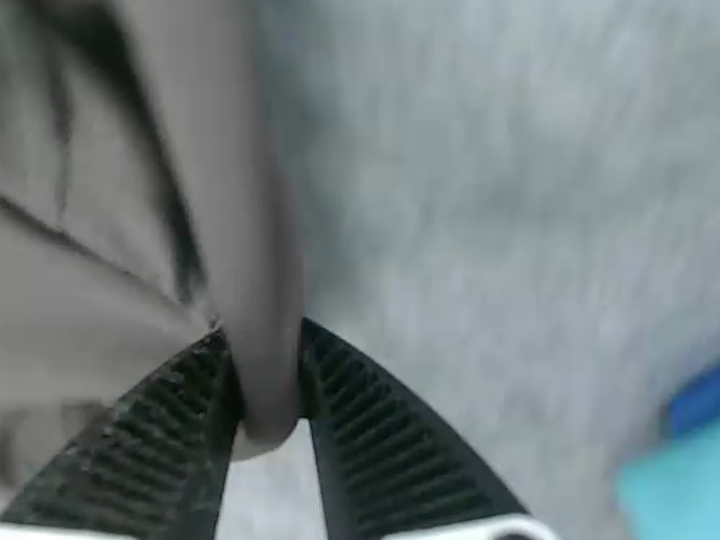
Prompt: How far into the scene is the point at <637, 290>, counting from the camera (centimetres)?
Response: 16.5

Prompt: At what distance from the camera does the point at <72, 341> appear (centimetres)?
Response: 17.5

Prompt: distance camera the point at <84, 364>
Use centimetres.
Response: 17.9

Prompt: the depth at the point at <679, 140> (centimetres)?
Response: 14.4

